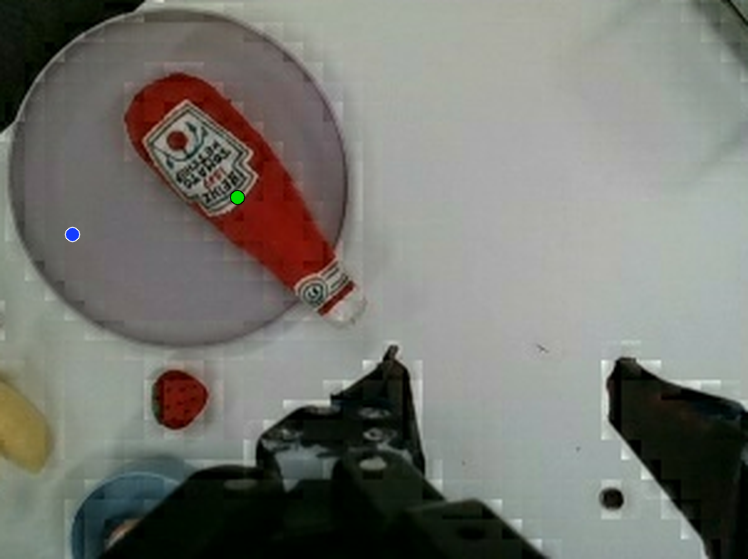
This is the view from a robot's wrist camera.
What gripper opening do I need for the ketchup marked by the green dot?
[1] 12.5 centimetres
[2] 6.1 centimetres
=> 2
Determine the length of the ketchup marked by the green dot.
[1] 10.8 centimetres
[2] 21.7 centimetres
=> 2
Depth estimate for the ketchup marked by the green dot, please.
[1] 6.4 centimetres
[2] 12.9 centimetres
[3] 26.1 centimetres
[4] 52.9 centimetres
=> 4
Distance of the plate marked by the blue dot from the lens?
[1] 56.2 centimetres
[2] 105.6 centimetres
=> 1
